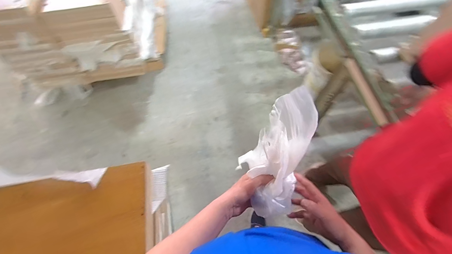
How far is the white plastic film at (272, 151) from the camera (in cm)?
42.8
